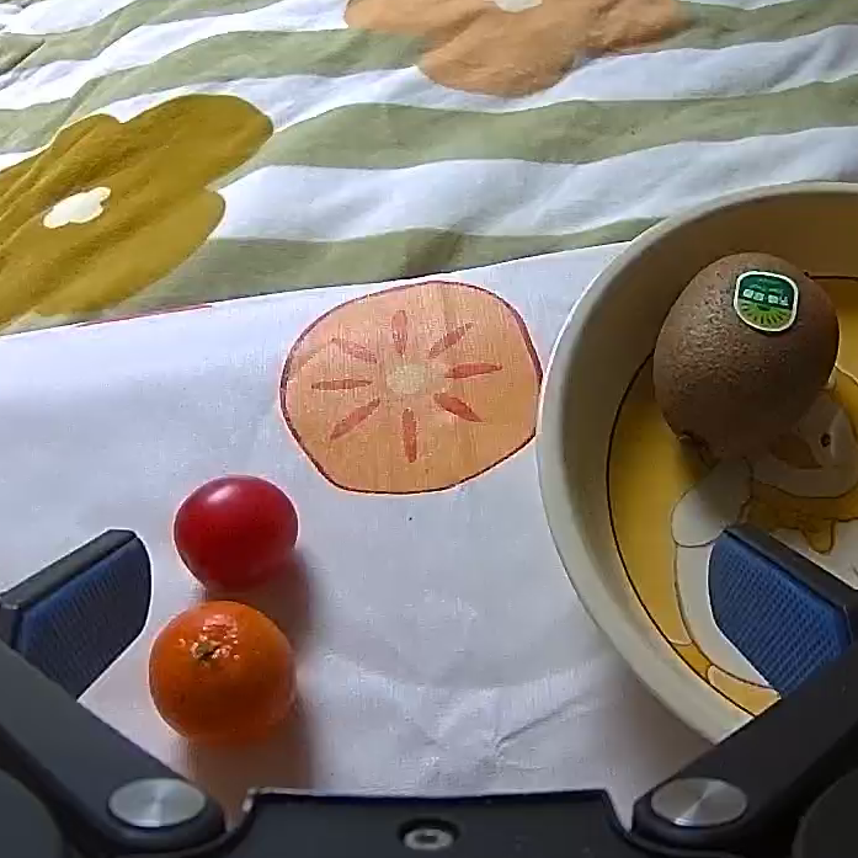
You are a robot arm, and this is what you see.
Given the mandarin and the brown kiwi, return the one closer to the camera.
the mandarin
Ranking the red tomato and the flowered quilt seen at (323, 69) by distance from the camera, which comes out farther?
the flowered quilt
How far is the cream bowl from where the picture was taken?
243mm
